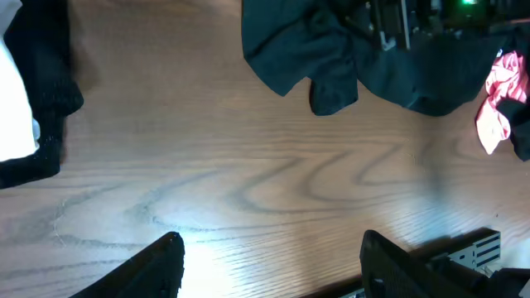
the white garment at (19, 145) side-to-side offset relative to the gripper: left by 17 centimetres
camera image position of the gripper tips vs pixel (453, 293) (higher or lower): higher
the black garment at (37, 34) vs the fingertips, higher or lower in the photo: higher
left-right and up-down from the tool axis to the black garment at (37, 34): left by 17 centimetres, up by 6 centimetres
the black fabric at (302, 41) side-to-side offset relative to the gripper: right by 5 centimetres
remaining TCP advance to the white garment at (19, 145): 10 centimetres
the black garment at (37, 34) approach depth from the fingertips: 14 centimetres
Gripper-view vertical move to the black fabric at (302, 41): up
